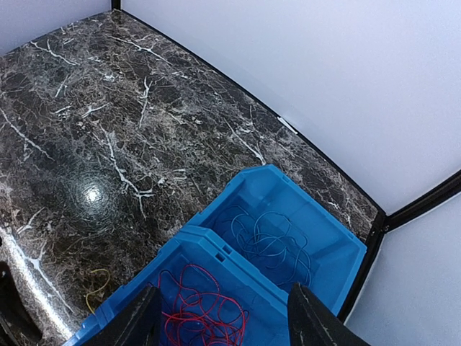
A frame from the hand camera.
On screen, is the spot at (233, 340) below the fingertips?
Yes.
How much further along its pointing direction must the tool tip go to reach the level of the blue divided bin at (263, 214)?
28.8cm along the approach axis.
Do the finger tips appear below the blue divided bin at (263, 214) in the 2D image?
Yes.
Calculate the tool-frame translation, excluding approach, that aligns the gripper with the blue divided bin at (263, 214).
Move the gripper 6.7cm right and 15.8cm down.
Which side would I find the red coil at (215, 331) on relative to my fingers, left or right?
Left!
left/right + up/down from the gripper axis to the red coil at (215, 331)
Move 1.4cm left and 26.4cm down.
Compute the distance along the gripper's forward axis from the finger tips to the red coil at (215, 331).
Approx. 12.4cm.
